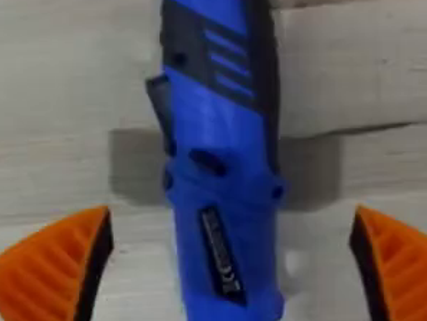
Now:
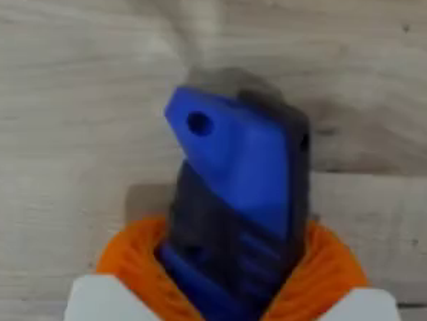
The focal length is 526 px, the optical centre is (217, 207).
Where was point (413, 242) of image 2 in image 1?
[381, 62]
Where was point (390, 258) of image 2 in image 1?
[364, 80]
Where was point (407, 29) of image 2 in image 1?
out of view
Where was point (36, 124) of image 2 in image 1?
[67, 6]
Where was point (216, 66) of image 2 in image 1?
out of view
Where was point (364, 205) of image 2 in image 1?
[331, 33]
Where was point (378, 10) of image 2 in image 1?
out of view
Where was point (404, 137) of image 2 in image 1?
out of view
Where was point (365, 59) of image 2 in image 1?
out of view
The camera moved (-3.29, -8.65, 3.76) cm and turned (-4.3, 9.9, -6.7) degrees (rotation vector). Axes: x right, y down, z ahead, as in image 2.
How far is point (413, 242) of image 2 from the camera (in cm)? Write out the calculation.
Match in image 1: (381, 62)
Lens distortion: small
With the camera's turn undone = (381, 62) rotated by (4.3, -9.9, 6.7) degrees = (306, 40)
Disparity in y = 40 − 242 = -202 px
Pixels from centre = 40 − 207 = -167 px
Depth = (focal length × move down − pixels from centre × move ahead) / disparity = (526 × (-8.65) − (-167) × 3.76) / (-202) = (-4549.9 − (-627.92)) / (-202) = -3921.98 / (-202) = 19.4 cm
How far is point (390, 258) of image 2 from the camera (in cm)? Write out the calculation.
Match in image 1: (364, 80)
Lens distortion: small
With the camera's turn undone = (364, 80) rotated by (4.3, -9.9, 6.7) degrees = (287, 55)
Disparity in y = 55 − 258 = -203 px
Pixels from centre = 55 − 207 = -152 px
Depth = (focal length × move down − pixels from centre × move ahead) / disparity = (526 × (-8.65) − (-152) × 3.76) / (-203) = (-4549.9 − (-571.52)) / (-203) = -3978.38 / (-203) = 19.6 cm
